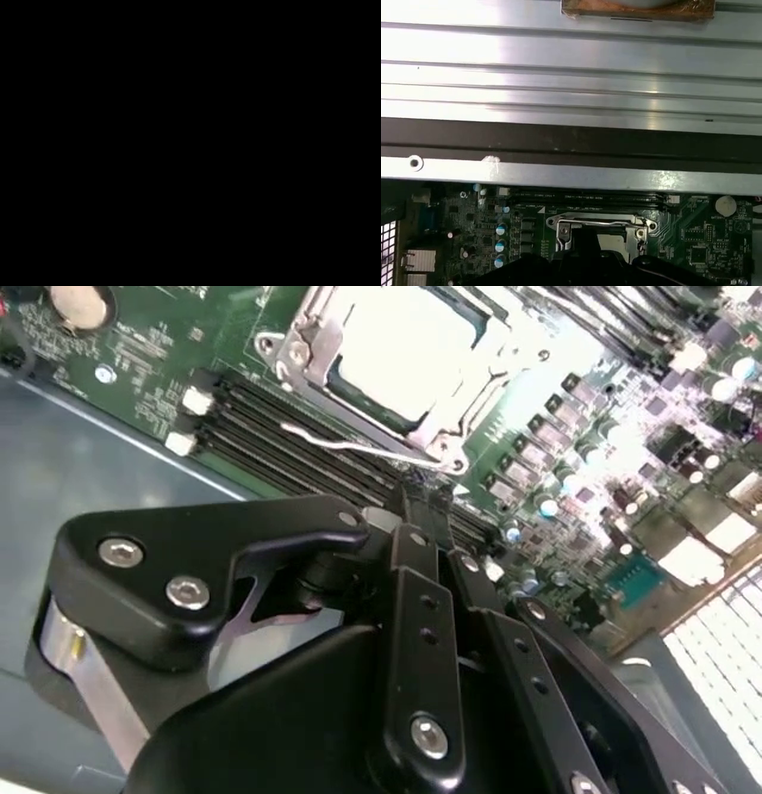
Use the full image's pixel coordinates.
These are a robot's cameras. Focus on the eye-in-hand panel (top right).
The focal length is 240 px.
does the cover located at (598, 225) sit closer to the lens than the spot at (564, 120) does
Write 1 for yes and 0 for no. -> 1
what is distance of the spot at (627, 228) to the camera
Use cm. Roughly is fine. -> 21cm.
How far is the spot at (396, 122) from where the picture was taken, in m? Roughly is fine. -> 0.07m.
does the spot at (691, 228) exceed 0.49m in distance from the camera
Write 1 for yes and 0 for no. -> 0
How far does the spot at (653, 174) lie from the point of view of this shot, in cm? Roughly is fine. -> 7cm.
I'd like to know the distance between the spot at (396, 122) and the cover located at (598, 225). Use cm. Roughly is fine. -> 18cm.
